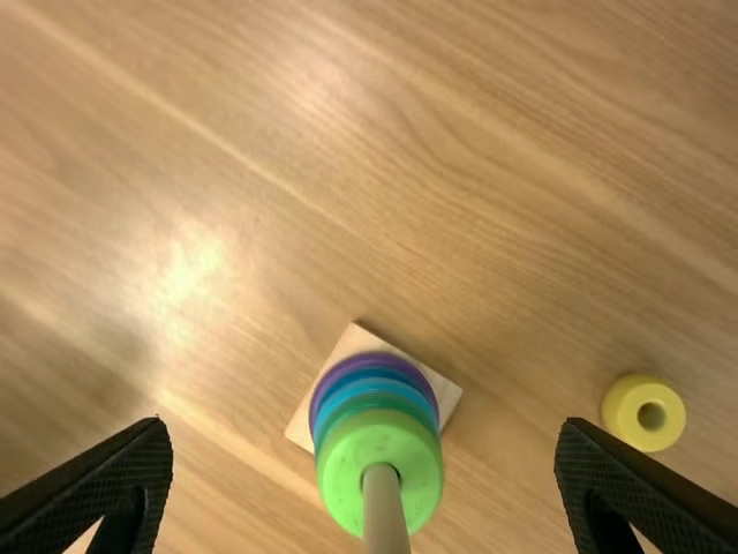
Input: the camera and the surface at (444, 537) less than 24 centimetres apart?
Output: Nope.
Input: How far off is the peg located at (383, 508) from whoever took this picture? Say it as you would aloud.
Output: Fifteen centimetres.
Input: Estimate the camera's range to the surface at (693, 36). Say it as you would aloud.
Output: Thirty centimetres.
